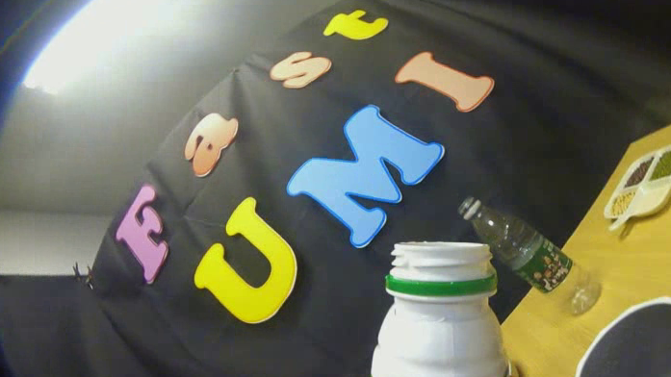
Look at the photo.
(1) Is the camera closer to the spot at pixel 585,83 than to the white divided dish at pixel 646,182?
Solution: no
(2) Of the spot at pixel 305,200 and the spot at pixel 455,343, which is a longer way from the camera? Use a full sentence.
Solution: Checking the spot at pixel 305,200 against the spot at pixel 455,343, the farther from the camera turns out to be the spot at pixel 305,200.
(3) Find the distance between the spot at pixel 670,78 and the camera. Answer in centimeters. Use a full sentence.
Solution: The spot at pixel 670,78 lies at roughly 41.8 cm from the camera.
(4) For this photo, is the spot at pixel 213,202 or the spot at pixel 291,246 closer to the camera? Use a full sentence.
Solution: Between the spot at pixel 213,202 and the spot at pixel 291,246, the one more in the foreground is the spot at pixel 291,246.
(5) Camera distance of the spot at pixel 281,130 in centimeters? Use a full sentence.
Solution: The camera is separated from the spot at pixel 281,130 by 93.5 cm.
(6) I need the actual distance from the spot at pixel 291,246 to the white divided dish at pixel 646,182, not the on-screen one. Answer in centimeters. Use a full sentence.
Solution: Between the spot at pixel 291,246 and the white divided dish at pixel 646,182, the distance is 77.4 cm.
